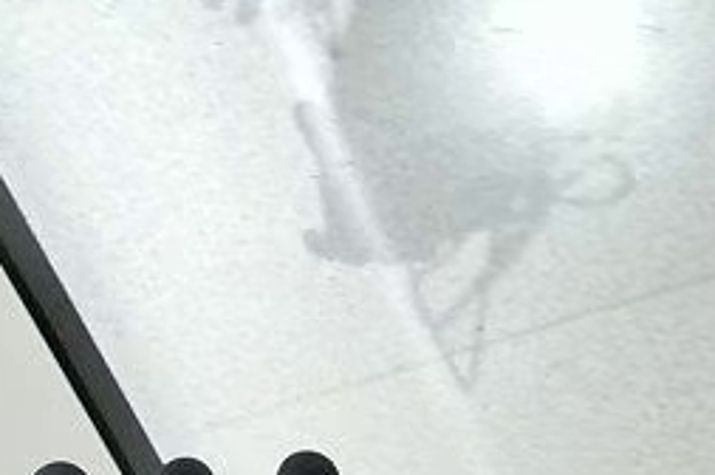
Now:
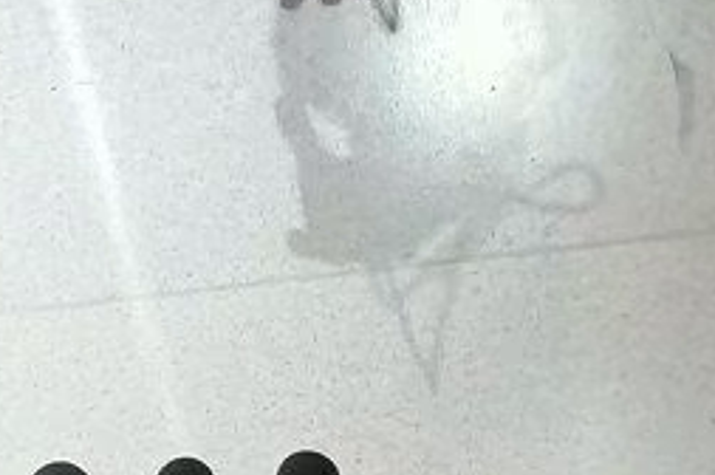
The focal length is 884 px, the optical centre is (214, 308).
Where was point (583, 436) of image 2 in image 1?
out of view
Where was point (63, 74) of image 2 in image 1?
[340, 172]
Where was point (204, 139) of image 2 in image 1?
[497, 203]
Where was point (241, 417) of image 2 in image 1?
out of view
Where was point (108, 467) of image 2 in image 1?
out of view
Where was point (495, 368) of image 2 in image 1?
out of view
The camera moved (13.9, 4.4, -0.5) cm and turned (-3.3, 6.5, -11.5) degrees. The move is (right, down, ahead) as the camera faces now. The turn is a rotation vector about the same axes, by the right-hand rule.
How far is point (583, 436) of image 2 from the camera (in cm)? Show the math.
Same point in image 1: out of view, so can't triangulate
Depth by eye ≈ 65.8 cm
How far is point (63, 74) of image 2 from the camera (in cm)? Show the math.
Same point in image 1: (340, 172)
Lens distortion: small
Corrected for the turn = (340, 172) rotated by (3.3, -6.5, 11.5) degrees = (270, 139)
Shift in x = 270 - 63 = 207 px
Pixels from centre = 270 - 214 = 56 px
Depth = (focal length * move right - pixels from centre * move ahead) / shift = (884 * 13.9 - 56 * (-0.5)) / 207 = (12287.6 - (-28)) / 207 = 12315.6 / 207 = 59.5 cm
